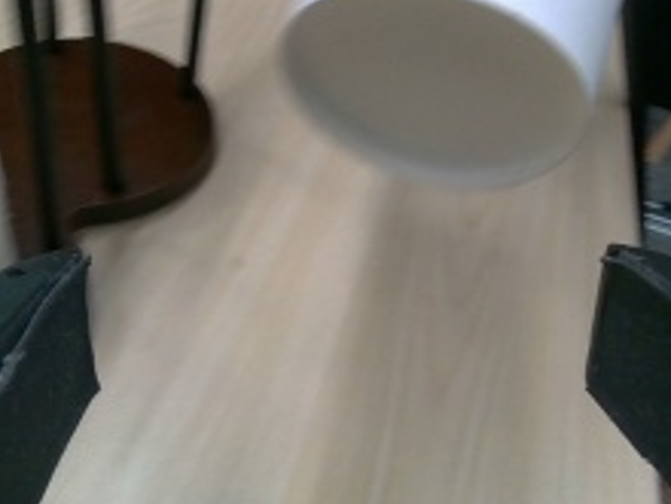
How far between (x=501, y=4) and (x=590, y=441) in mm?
166

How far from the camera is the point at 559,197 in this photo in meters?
0.301

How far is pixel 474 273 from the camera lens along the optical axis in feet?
0.846

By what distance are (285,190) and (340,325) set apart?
66 millimetres

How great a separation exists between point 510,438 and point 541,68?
0.140 meters

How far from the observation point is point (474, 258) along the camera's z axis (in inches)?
10.39

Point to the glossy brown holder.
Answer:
[120, 126]

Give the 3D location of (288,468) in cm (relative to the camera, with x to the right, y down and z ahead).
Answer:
(-1.4, 6.2, 19.0)

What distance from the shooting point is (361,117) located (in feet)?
0.430

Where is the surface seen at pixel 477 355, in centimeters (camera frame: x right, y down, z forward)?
(4.8, 3.5, 23.2)

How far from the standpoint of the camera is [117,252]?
0.744 ft

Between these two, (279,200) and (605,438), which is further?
(279,200)

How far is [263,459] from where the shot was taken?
0.622 ft

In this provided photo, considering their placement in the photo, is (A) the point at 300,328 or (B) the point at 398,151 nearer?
(B) the point at 398,151

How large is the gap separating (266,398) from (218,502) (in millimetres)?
35

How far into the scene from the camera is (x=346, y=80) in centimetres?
12.2

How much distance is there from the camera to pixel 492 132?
0.402 feet
